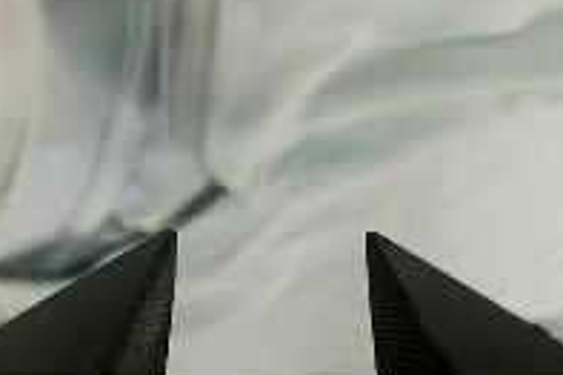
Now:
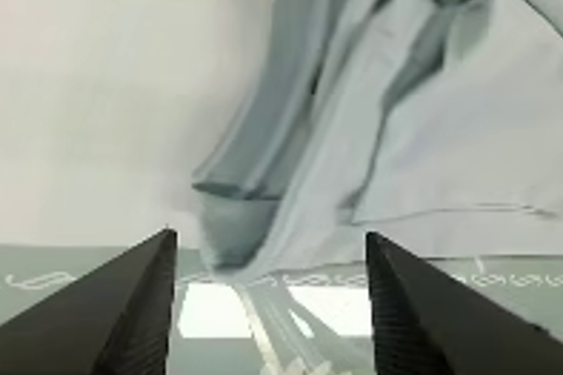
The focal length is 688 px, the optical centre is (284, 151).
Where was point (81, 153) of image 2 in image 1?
out of view
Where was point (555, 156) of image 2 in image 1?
out of view
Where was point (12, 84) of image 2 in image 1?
out of view
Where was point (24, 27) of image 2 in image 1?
out of view
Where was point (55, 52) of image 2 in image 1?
out of view
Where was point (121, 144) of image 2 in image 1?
out of view
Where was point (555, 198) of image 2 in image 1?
out of view
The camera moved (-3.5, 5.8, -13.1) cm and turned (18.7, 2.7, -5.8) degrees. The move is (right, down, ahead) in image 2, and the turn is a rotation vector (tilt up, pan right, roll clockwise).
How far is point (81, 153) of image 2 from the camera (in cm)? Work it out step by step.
In image 1: out of view, so can't triangulate
Depth ≈ 28.8 cm
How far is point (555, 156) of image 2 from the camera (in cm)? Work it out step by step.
In image 1: out of view, so can't triangulate
Depth ≈ 41.5 cm
